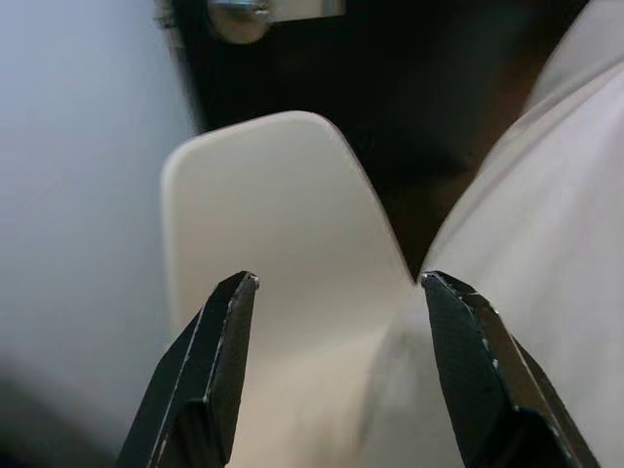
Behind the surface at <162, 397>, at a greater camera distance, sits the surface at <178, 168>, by 15.4 in.
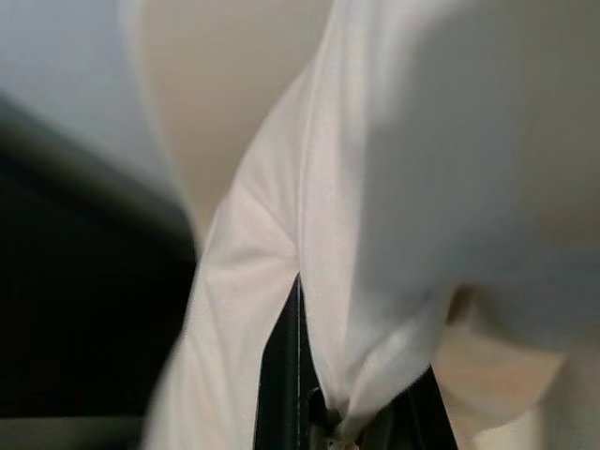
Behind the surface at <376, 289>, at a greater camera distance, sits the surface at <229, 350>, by 2.6 in.
